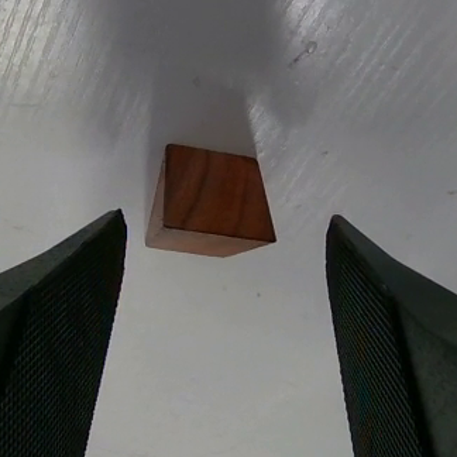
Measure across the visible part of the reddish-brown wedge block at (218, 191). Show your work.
Real size: about 3.1 cm
Edge pixels: (208, 255), (225, 154)
Size in the image = sqrt((225 - 208)^2 + (255 - 154)^2) = 102 px
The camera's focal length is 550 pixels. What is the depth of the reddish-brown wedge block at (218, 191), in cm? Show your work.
Distance = focal length * real size / size in the image = 550 * 3.1 / 102 = 16.7 cm
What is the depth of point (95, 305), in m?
0.121
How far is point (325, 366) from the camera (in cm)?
23.8
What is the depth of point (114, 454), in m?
0.257
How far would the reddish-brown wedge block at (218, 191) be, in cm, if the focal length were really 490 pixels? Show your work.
Distance = focal length * real size / size in the image = 490 * 3.1 / 102 = 14.9 cm
